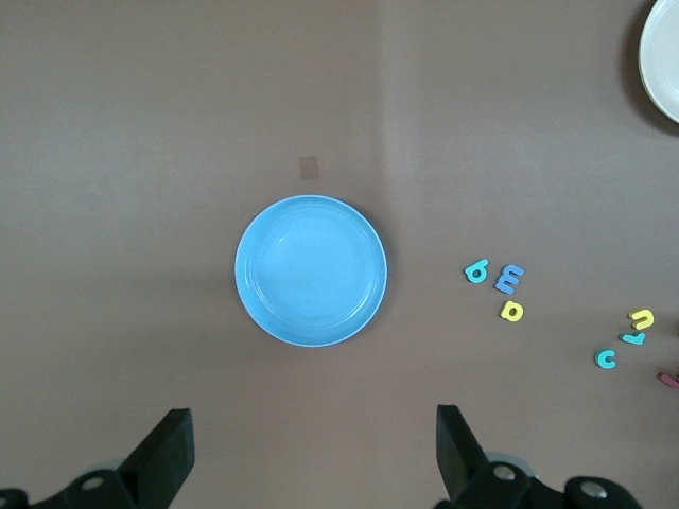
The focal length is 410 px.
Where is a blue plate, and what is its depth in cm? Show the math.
Pixel: (311, 271)
Opposite edges: (234, 271), (387, 271)
Size in the image = 387 - 234 = 153 px
Actual size ≈ 19.8 cm
Distance from the camera = focal length · actual size / size in the image = 410 · 19.8 / 153 = 53.1 cm
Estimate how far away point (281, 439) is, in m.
0.584
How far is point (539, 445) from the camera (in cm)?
56.0
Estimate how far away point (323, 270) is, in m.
0.548
